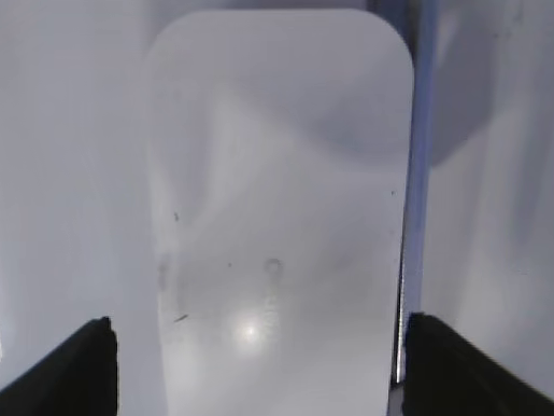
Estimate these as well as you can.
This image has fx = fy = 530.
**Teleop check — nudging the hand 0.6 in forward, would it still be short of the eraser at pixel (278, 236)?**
Yep.

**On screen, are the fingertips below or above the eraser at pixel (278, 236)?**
Below.

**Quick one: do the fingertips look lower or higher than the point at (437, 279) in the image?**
Lower.

